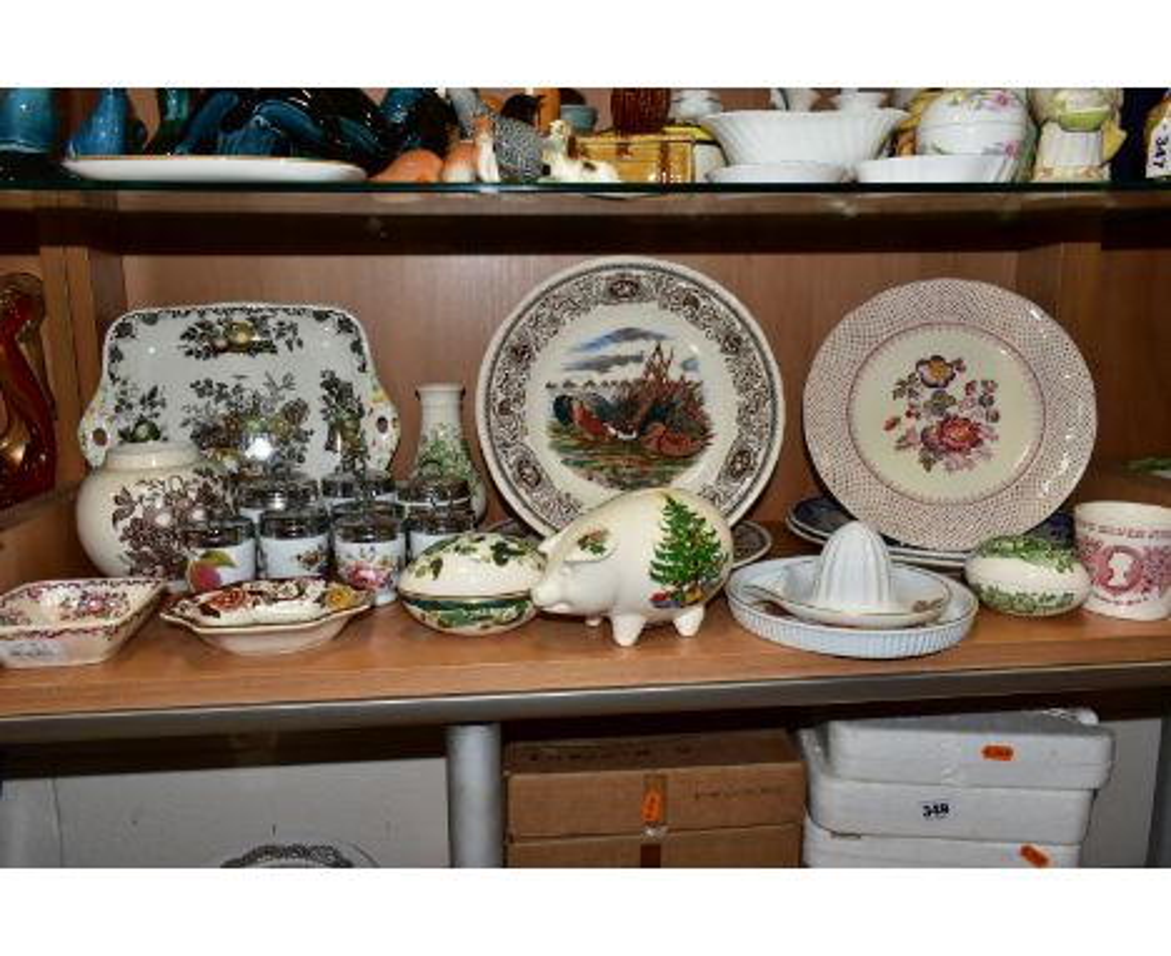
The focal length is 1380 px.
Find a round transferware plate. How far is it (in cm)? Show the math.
Pixel: (629, 391)
Edge pixels: (476, 404), (779, 381)
Span in pixels = √((779 - 476)² + (404 - 381)²) = 304 px
Actual span ≈ 28.6 cm
Depth = focal length × actual span / span in pixels = 1380 × 28.6 / 304 = 129.8 cm
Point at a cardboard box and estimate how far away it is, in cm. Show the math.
Pixel: (654, 784)
Edge pixels: (506, 792), (804, 777)
Span in pixels = √((804 - 506)² + (792 - 777)²) = 298 px
Actual span ≈ 26.4 cm
Depth = focal length × actual span / span in pixels = 1380 × 26.4 / 298 = 122.3 cm
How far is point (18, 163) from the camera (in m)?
1.06
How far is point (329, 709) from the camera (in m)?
1.06
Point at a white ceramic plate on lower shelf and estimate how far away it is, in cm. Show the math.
Pixel: (211, 168)
Edge pixels: (61, 163), (364, 171)
Span in pixels = √((364 - 61)² + (171 - 163)²) = 303 px
Actual span ≈ 23.0 cm
Depth = focal length × actual span / span in pixels = 1380 × 23.0 / 303 = 104.8 cm
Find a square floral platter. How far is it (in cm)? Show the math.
Pixel: (243, 386)
Edge pixels: (103, 376), (389, 399)
Span in pixels = √((389 - 103)² + (399 - 376)²) = 287 px
Actual span ≈ 27.0 cm
Depth = focal length × actual span / span in pixels = 1380 × 27.0 / 287 = 129.8 cm
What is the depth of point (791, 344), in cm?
142.1
